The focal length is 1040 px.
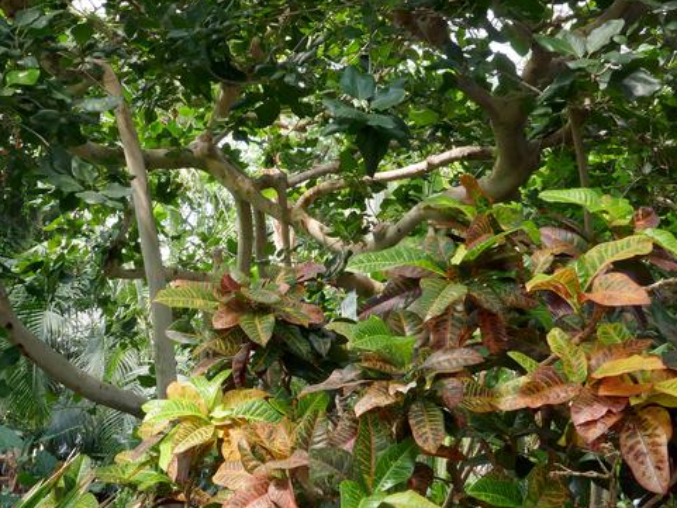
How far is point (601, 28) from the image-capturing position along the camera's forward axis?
2691mm

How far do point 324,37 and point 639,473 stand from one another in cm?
321

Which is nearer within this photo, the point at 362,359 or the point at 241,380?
the point at 362,359

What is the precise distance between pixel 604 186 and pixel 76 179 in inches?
118

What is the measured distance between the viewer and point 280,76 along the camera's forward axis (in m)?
3.59

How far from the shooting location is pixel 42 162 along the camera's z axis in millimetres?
2927

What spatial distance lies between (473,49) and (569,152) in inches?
67.7

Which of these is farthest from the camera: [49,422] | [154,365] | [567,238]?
[49,422]

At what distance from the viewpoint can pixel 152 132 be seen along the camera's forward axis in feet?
18.9

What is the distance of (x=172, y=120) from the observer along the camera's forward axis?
5.98 metres

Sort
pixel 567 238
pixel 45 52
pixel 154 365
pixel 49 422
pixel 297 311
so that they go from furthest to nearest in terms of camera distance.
pixel 49 422 → pixel 154 365 → pixel 45 52 → pixel 297 311 → pixel 567 238

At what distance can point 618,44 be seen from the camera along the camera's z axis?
10.3 ft

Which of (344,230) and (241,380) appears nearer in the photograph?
(241,380)

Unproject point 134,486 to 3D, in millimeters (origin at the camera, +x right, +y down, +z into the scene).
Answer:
(-502, 572, 2515)

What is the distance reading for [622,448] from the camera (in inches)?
69.4

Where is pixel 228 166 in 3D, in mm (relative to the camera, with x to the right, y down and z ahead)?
(-489, -387, 4611)

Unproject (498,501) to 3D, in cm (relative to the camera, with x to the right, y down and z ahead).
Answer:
(31, 49, 205)

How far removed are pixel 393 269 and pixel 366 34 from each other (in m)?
2.00

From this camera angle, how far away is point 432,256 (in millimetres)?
2089

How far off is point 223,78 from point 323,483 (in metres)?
1.67

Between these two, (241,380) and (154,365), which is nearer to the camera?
(241,380)

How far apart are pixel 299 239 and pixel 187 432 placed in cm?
445

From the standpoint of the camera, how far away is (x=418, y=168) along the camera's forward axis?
5014mm
